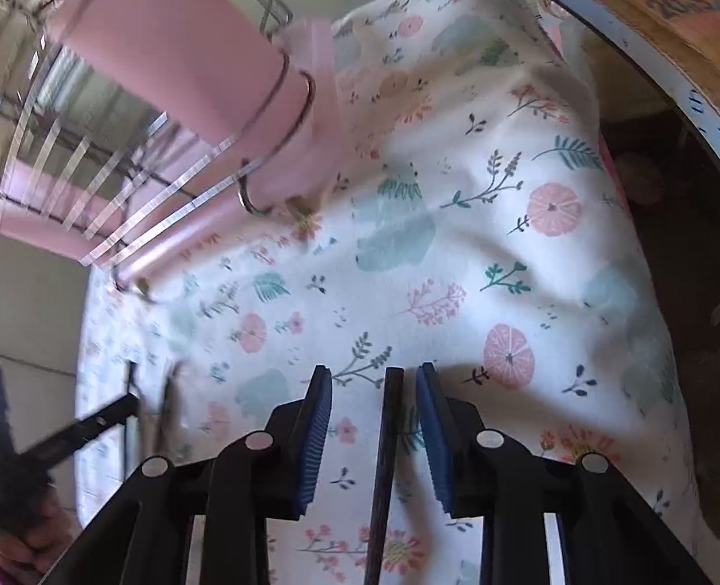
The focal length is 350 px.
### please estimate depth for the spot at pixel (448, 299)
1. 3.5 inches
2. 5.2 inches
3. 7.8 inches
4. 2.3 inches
2

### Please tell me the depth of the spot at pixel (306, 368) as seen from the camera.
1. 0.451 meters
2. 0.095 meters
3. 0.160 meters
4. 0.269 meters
3

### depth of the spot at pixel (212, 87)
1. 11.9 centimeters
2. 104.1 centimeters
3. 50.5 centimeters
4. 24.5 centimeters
1

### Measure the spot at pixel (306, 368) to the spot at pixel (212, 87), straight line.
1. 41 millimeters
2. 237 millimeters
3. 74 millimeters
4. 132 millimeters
4

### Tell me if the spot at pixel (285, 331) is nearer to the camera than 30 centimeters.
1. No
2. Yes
2

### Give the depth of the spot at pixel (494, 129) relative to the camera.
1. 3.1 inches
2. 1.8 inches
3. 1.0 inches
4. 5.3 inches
4

